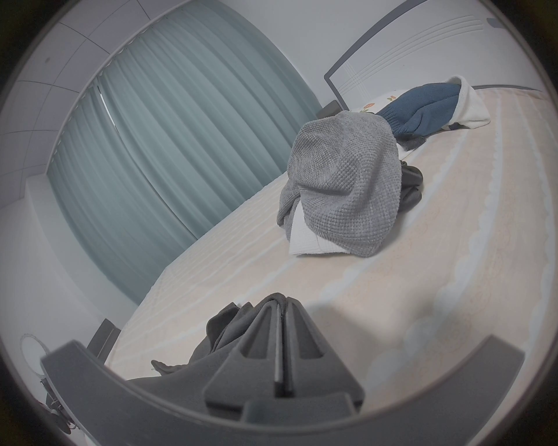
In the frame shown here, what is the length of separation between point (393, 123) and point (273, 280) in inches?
14.11

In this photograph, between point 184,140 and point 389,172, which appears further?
point 184,140

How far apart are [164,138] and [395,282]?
1635mm

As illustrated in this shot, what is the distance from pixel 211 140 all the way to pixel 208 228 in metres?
0.79

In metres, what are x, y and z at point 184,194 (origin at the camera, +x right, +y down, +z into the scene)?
(-0.843, -0.255, 1.206)

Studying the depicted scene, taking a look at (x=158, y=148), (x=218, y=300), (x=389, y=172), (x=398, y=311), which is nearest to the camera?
(x=398, y=311)

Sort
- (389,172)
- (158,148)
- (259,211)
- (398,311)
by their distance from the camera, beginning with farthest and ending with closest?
(158,148), (259,211), (389,172), (398,311)

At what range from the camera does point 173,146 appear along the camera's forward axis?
1055 mm

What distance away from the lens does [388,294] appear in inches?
3.53

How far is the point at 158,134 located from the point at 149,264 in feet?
4.46

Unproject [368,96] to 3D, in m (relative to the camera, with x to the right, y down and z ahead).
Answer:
(0.566, -0.800, 0.679)

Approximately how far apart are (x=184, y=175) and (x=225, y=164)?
384 millimetres

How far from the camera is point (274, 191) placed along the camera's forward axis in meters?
0.65

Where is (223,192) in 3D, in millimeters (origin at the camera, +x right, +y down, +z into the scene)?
(-483, -275, 1266)

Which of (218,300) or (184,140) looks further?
(184,140)

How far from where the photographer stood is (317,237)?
15.8 cm

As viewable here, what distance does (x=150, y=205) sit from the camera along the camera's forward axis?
45.72 inches

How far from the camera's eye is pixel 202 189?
4.019ft

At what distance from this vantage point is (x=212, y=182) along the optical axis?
122.3cm

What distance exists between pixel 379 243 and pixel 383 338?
0.238ft

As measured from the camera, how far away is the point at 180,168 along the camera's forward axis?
112.8 centimetres

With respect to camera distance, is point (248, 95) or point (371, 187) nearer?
point (371, 187)

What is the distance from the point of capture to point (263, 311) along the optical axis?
0.07 meters
